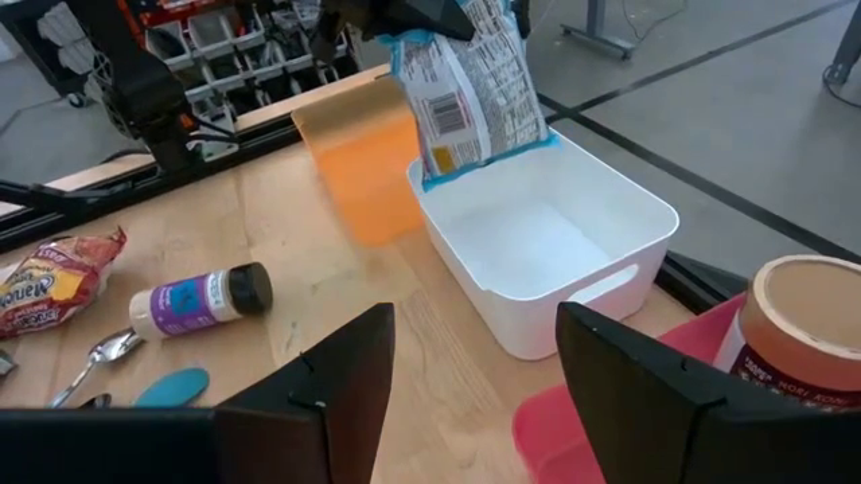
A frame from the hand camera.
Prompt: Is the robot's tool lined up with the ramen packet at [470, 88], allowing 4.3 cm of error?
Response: No

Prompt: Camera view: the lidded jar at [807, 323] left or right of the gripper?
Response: Right

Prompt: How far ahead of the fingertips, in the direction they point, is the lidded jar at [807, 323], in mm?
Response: 66 mm

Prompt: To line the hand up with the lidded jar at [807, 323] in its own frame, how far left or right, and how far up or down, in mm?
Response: Right by 151 mm / down by 41 mm

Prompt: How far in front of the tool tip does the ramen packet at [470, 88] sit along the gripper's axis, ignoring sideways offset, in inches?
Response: 9.3 in

